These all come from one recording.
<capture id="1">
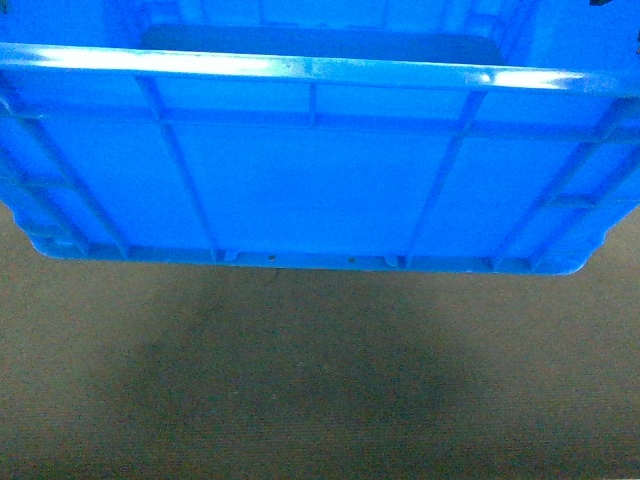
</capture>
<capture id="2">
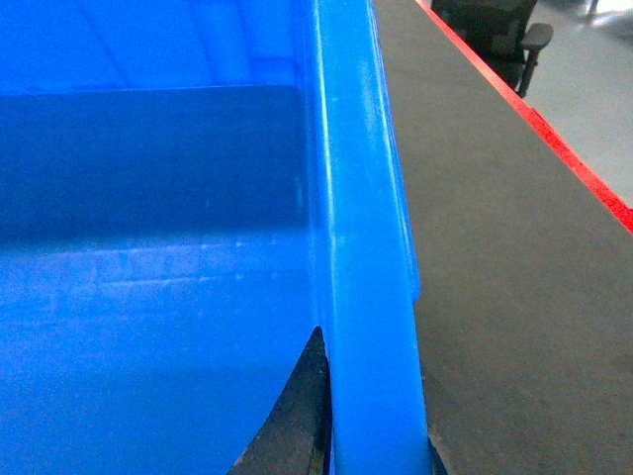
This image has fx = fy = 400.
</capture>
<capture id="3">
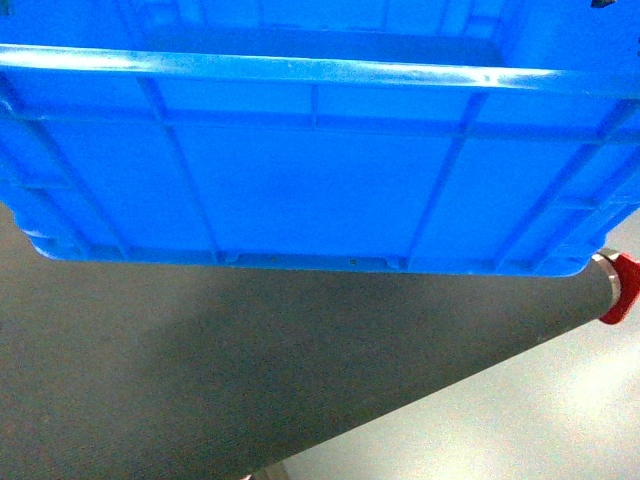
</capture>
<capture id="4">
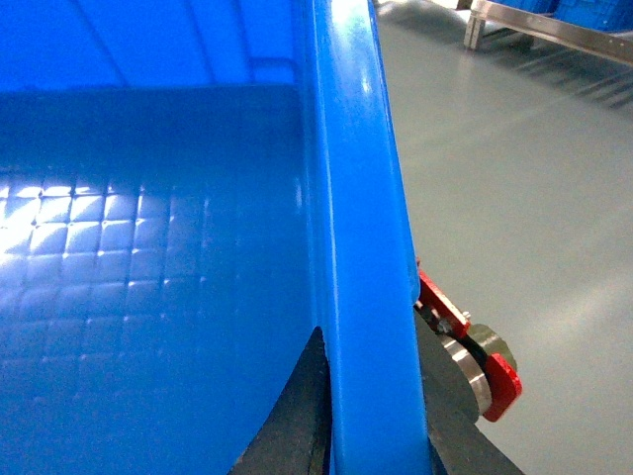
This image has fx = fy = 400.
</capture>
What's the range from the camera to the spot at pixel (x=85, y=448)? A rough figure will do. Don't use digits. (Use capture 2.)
Twenty centimetres
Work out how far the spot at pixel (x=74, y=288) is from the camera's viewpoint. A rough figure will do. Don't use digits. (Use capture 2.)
Twenty-four centimetres
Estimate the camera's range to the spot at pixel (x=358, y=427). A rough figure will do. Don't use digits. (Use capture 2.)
Seven centimetres
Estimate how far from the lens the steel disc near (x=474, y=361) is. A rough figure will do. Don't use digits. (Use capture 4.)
Thirty-eight centimetres
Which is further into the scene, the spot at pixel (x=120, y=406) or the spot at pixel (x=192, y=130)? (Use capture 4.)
The spot at pixel (x=192, y=130)
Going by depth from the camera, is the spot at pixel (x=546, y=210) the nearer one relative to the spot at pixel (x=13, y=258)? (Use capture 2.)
No
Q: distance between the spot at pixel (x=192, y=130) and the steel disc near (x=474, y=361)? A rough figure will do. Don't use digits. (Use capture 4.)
Thirty-two centimetres
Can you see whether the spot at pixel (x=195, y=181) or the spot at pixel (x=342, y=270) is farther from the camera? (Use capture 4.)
The spot at pixel (x=195, y=181)
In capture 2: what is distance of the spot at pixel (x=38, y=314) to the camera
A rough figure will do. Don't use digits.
Twenty-three centimetres
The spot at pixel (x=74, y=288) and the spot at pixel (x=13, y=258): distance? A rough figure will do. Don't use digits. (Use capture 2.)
Five centimetres
